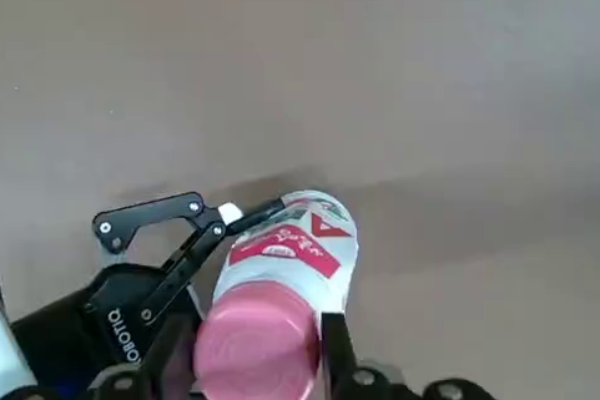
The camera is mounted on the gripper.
Q1. What is the current distance between the fingertips and the pink cap seen at (257,352)?
A1. around 0.014 metres

